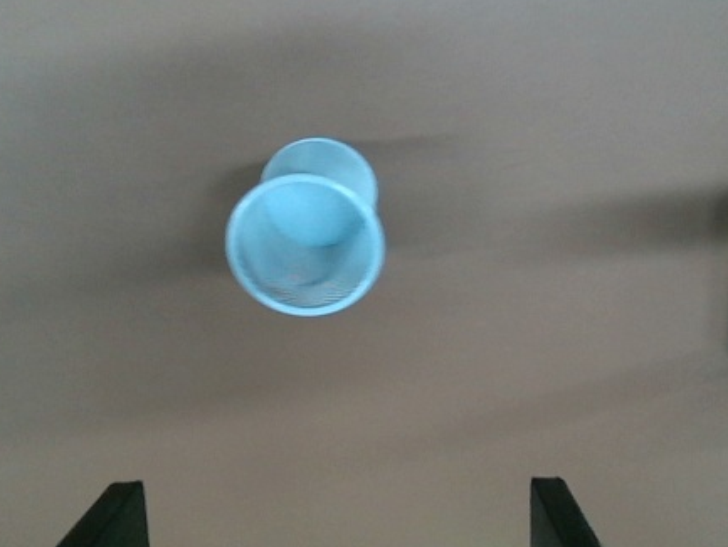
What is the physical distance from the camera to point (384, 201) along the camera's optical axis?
466mm

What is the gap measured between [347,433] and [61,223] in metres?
0.278

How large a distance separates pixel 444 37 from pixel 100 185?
0.856ft

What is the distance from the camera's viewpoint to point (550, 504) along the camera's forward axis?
134 mm

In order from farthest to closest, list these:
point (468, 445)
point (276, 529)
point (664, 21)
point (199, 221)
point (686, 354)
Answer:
point (276, 529), point (468, 445), point (686, 354), point (199, 221), point (664, 21)

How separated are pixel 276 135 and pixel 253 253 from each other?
0.088 meters

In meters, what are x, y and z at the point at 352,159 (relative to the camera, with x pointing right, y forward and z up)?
(-0.008, 0.445, 0.078)

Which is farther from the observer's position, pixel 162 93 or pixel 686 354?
pixel 686 354

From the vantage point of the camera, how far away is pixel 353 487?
1.890 feet

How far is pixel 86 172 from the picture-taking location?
1.510ft

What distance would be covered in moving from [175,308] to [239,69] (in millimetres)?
189

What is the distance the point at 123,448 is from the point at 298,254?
0.808ft

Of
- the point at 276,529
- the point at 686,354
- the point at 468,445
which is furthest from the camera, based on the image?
the point at 276,529

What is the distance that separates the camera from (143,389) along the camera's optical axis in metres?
0.536

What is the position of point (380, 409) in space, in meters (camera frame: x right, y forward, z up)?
(0.014, 0.541, -0.112)

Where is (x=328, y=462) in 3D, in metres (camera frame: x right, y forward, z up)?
(-0.030, 0.565, -0.162)

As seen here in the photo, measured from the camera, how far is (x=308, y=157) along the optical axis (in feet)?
1.429

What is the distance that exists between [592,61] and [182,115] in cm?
27.8

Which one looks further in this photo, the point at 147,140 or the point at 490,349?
the point at 490,349

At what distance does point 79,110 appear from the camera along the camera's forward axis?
0.442 m

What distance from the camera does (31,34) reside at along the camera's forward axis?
42.2cm

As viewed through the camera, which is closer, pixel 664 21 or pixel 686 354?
pixel 664 21

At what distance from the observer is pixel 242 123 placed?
0.444 metres
